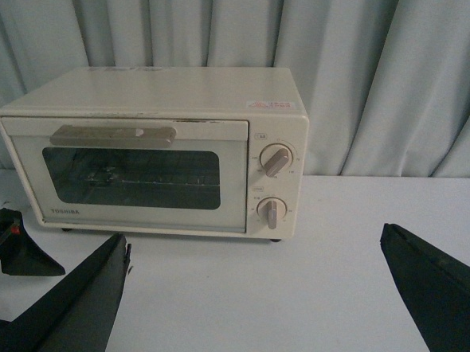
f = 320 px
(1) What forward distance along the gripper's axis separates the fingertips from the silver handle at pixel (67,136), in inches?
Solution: 9.4 inches
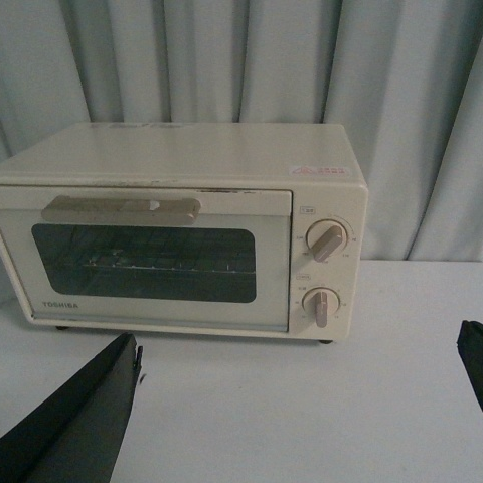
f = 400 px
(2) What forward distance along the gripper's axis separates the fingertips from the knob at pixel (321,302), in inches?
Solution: 9.1 inches
